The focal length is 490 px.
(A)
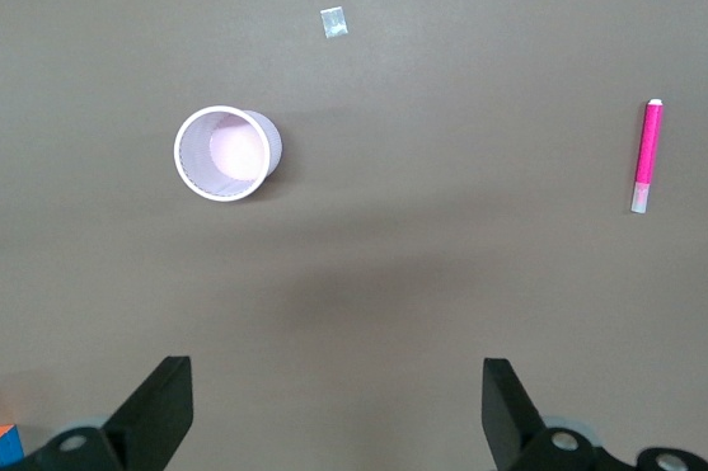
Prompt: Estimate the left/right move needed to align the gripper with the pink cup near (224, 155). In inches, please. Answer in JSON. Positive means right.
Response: {"right_in": -6.1}

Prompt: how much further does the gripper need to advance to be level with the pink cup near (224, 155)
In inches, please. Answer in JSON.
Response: {"estimate_in": 15.6}

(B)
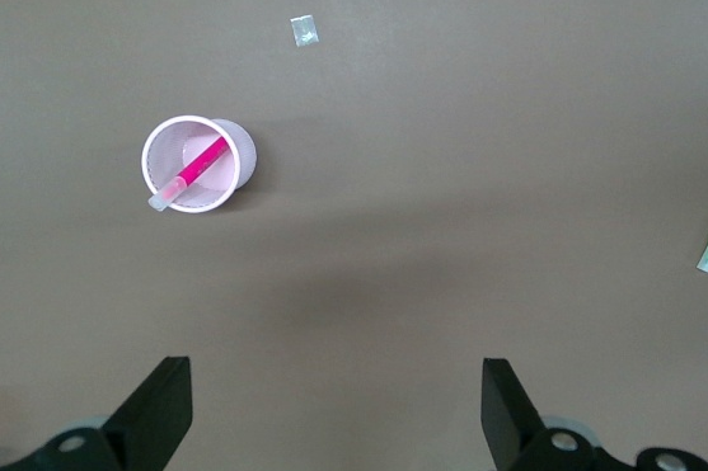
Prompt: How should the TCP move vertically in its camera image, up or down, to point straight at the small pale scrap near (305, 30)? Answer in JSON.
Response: {"estimate": "up"}

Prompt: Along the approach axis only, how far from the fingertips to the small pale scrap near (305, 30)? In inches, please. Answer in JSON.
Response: {"estimate_in": 15.1}

